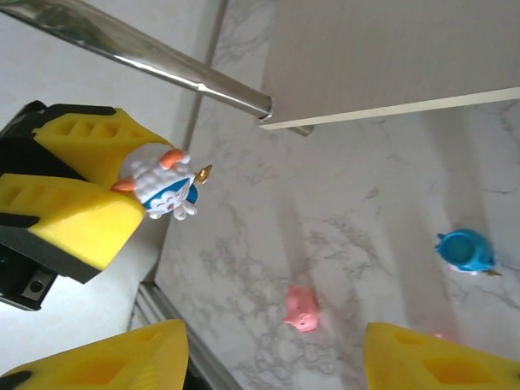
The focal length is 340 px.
Splitting the photo down the middle, which half would be wrong to throw away if the blue toy near (466, 251) is needed, right or left?
right
If the robot was trying to centre the blue toy near (466, 251), did its aim overshoot to the left?
yes
With a depth crop keeping only points closer than some threshold, which of the blue toy near (466, 251) or the whitish-blue toy near (167, 192) could be kept while the other is removed?
the whitish-blue toy
